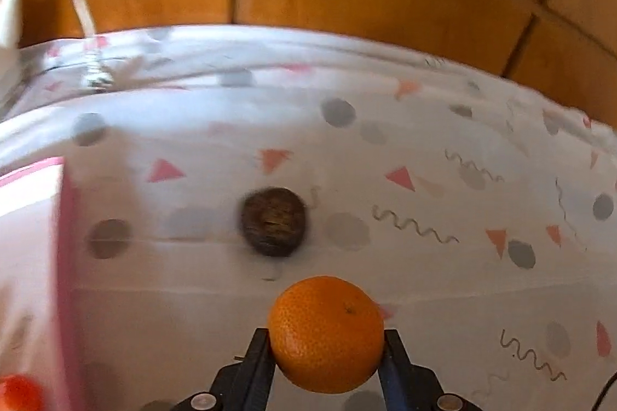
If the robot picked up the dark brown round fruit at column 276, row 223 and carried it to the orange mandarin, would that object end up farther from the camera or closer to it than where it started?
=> Closer.
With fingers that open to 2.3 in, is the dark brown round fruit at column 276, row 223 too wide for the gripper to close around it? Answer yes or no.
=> No.
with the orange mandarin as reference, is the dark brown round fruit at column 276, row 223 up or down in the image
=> Up.
